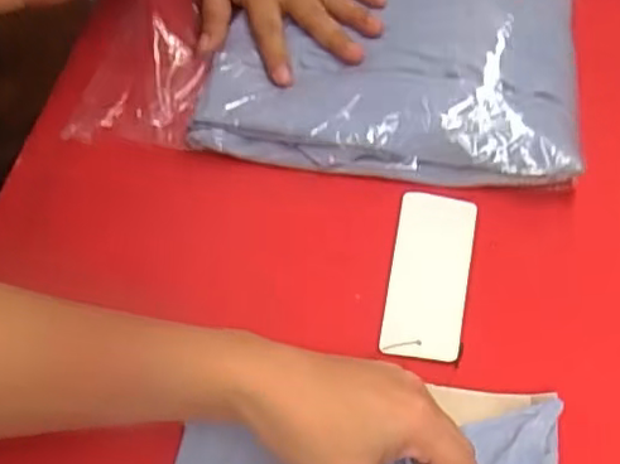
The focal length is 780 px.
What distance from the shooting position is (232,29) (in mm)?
598

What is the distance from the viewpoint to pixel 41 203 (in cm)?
56.4

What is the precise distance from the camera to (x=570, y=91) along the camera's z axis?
1.757 ft

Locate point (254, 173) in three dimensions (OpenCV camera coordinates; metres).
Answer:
(-0.037, -0.040, 0.546)

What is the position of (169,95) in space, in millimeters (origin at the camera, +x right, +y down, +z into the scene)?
(-99, -98, 572)

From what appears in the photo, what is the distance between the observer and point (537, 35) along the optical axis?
56.5cm

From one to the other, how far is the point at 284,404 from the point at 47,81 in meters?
0.749

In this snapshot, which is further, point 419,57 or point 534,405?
point 419,57

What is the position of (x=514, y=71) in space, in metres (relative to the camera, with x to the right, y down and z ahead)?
(0.143, -0.111, 0.537)

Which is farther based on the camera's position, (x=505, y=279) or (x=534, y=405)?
(x=505, y=279)

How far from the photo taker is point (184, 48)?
0.608 metres

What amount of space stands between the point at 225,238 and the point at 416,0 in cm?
24.1

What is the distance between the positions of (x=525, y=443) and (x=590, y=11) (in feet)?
1.316

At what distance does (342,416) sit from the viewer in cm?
36.0

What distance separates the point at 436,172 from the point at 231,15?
20.5 cm

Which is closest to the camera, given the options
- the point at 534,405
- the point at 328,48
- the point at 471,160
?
the point at 534,405

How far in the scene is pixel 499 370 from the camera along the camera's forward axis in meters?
0.515

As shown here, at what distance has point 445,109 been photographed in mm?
522

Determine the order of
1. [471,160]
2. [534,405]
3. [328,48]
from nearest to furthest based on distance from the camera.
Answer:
[534,405] < [471,160] < [328,48]

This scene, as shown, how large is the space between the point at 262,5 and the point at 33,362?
1.128 ft

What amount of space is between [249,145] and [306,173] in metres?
0.043

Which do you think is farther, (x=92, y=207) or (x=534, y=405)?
(x=92, y=207)

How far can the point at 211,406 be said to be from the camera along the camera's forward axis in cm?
36.4
